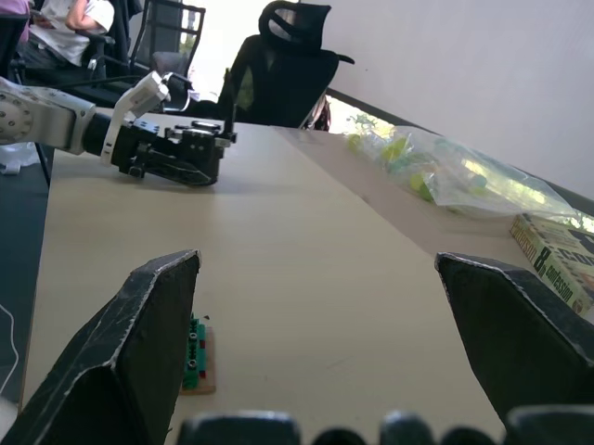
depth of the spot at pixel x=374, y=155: 74.1 centimeters
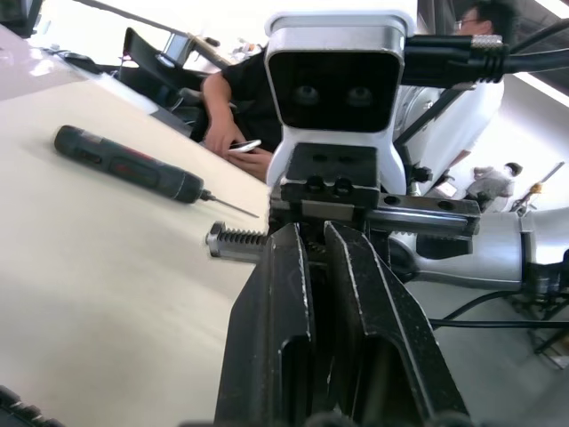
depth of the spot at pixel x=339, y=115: 12.6 centimeters
